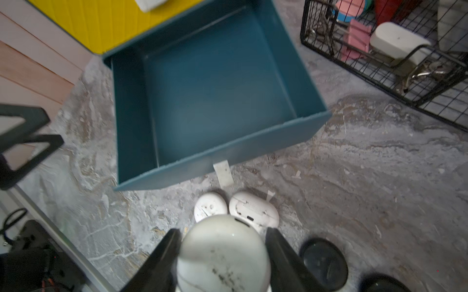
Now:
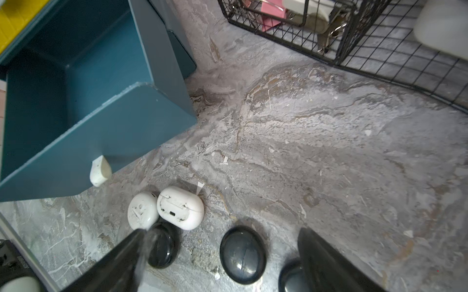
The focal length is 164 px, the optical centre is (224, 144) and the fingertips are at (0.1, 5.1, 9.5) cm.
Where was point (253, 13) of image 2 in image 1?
[339, 43]
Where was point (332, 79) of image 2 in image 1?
[408, 117]
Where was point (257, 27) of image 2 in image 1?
[334, 55]
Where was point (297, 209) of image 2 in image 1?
[373, 229]
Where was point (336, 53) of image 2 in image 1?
[423, 97]
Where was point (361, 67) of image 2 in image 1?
[439, 113]
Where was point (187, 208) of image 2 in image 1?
[267, 215]
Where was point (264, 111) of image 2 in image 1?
[339, 135]
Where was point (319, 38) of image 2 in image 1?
[398, 78]
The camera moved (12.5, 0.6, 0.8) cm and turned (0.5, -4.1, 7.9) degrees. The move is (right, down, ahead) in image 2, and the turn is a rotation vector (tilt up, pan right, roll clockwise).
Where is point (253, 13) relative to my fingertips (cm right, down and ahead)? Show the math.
Match in image 1: (339, 43)
Lens distortion: small
With the camera's turn undone = (339, 43) rotated by (-0.5, 4.1, -7.9) degrees = (341, 23)
Shift in x = 341 - 253 = 88 px
Pixels from centre = 341 - 224 = 117 px
Depth = (focal length * move right - pixels from centre * move ahead) / shift = (164 * 12.5 - 117 * 0.8) / 88 = (2050 - 93.6) / 88 = 1956.4 / 88 = 22.2 cm
Right of the camera ≈ 4.0 cm
Down from the camera ≈ -16.6 cm
From the fingertips = (right, down, depth) - fingertips = (4.0, -16.6, 22.2) - (0.1, 5.1, 9.5) = (3.9, -21.7, 12.7) cm
If I closed now, would that point be between the fingertips? no
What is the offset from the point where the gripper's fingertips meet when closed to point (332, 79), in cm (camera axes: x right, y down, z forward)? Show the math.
Match in image 1: (408, 117)
Lens distortion: small
With the camera's turn undone = (408, 117) rotated by (-0.5, 4.1, -7.9) degrees = (430, 88)
Shift in x = 430 - 332 = 98 px
Pixels from centre = 430 - 224 = 206 px
Depth = (focal length * move right - pixels from centre * move ahead) / shift = (164 * 12.5 - 206 * 0.8) / 98 = (2050 - 164.8) / 98 = 1885.2 / 98 = 19.2 cm
Right of the camera ≈ 12.8 cm
Down from the camera ≈ -7.1 cm
From the fingertips = (right, down, depth) - fingertips = (12.8, -7.1, 19.2) - (0.1, 5.1, 9.5) = (12.7, -12.2, 9.7) cm
If I closed now, would that point be between the fingertips? no
